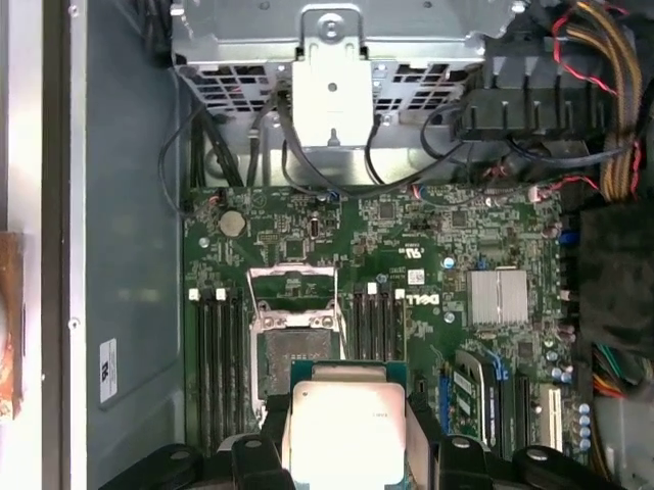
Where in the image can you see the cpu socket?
(290, 352)

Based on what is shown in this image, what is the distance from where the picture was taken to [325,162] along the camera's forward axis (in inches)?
13.35

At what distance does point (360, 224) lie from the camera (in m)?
0.325

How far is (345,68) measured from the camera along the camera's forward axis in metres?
0.245

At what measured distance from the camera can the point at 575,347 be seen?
31.5 centimetres

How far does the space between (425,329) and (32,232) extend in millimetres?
341

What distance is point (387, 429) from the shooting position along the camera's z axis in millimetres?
149

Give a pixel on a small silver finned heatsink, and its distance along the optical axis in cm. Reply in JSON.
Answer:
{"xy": [498, 296], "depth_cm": 31.5}

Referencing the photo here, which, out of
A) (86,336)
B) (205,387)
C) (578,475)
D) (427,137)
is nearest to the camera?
(578,475)

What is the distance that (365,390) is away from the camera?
14.9 centimetres

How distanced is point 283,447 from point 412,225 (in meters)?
0.234

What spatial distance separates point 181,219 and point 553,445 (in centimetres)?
33.9

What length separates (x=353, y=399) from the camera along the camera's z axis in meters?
0.149

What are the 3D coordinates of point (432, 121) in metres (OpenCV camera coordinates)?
(0.091, -0.108, 0.342)

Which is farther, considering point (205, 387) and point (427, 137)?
point (427, 137)

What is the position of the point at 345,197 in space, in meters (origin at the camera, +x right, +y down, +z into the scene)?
(0.017, -0.041, 0.325)

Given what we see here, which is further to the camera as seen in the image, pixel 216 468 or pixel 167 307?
pixel 167 307

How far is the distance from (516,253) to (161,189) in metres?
0.275

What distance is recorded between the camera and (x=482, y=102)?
9.90 inches
